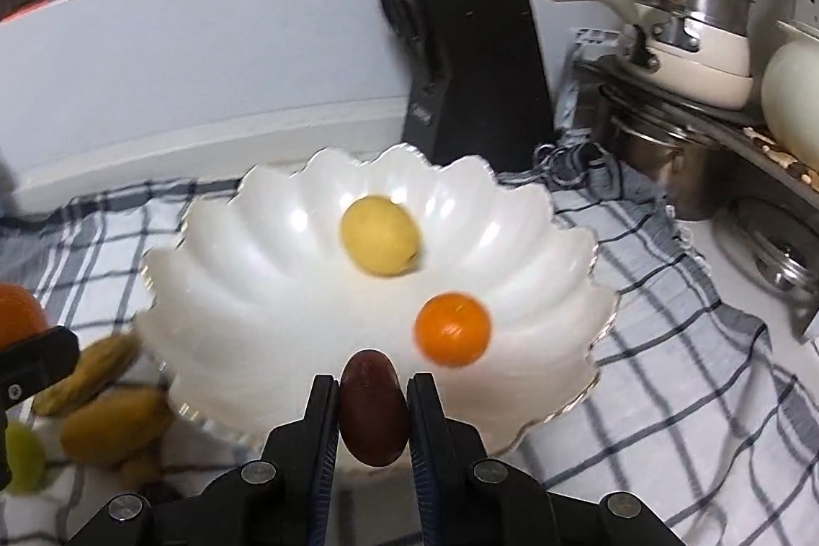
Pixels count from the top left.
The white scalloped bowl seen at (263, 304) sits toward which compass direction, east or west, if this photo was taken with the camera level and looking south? East
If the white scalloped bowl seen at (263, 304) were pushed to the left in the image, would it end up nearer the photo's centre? No
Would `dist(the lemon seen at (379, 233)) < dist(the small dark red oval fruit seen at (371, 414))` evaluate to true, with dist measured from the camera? No
